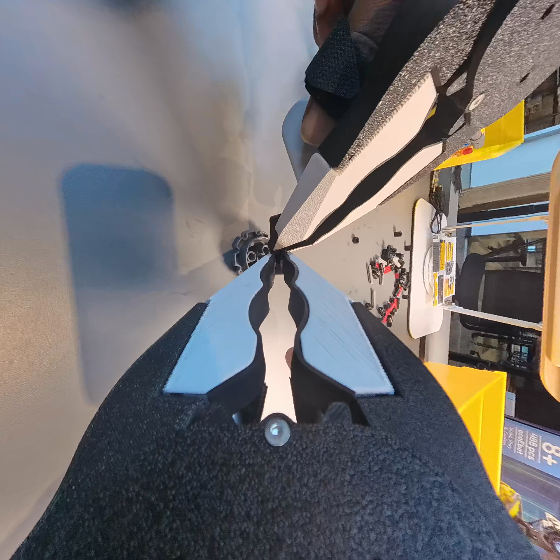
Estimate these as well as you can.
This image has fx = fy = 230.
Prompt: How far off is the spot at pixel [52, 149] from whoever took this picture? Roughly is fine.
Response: The camera is 11 cm from the spot at pixel [52, 149].

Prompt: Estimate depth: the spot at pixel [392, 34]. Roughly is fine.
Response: Around 7 cm.

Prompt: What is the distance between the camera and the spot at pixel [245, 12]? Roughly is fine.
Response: I'd say 17 cm.

